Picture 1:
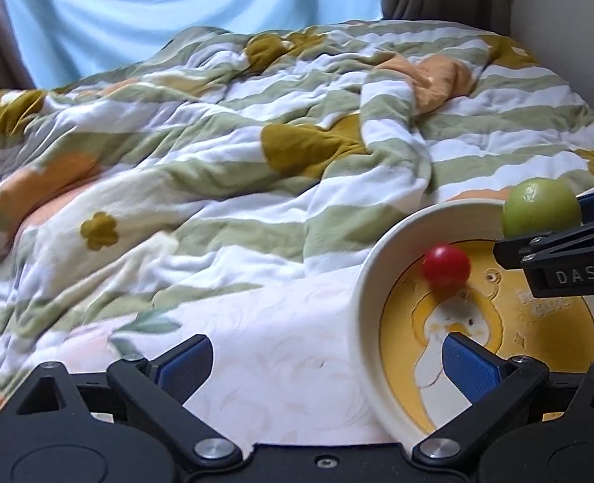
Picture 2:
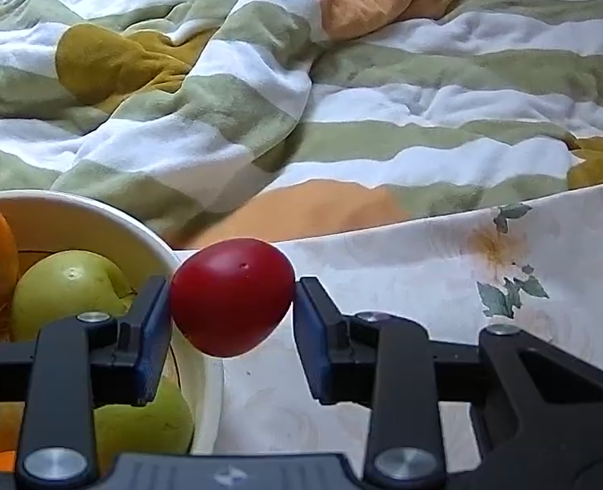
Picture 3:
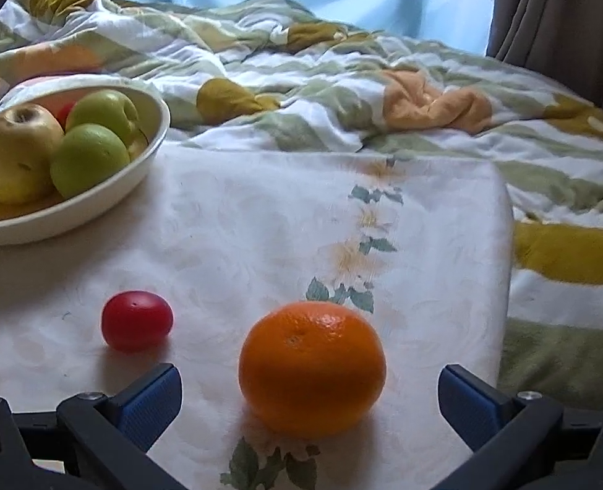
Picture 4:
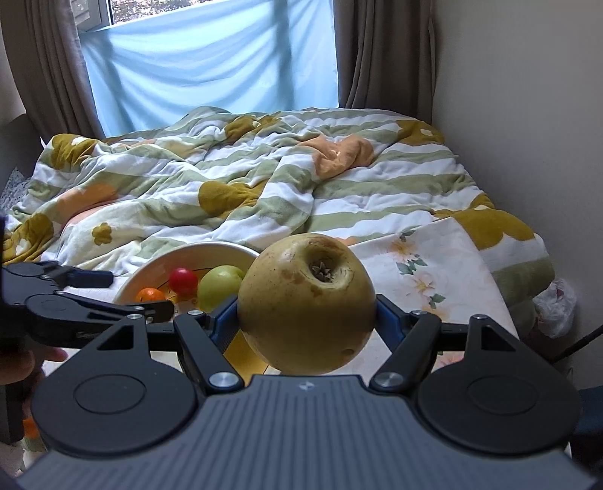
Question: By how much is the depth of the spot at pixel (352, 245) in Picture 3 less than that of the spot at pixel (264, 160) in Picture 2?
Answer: 287 mm

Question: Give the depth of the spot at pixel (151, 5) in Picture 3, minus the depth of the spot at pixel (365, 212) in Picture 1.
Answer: 789 mm

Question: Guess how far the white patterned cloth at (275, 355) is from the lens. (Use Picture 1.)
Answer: 237 mm

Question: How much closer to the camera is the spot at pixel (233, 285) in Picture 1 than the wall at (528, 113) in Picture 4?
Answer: 82 mm

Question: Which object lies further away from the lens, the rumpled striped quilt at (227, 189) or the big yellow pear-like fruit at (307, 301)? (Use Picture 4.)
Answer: the rumpled striped quilt

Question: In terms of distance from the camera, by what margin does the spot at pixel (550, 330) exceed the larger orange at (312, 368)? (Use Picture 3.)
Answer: 226 mm

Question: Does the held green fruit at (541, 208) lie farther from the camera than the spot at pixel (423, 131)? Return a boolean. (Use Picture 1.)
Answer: false

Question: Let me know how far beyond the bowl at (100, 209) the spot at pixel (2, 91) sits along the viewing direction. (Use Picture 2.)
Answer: 330 mm

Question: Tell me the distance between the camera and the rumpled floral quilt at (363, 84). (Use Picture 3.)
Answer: 737 mm

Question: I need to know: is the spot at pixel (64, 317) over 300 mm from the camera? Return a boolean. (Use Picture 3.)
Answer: false

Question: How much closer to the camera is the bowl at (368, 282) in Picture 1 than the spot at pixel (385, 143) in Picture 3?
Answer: 495 mm

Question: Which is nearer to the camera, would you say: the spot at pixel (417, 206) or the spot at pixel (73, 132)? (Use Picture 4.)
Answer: the spot at pixel (417, 206)

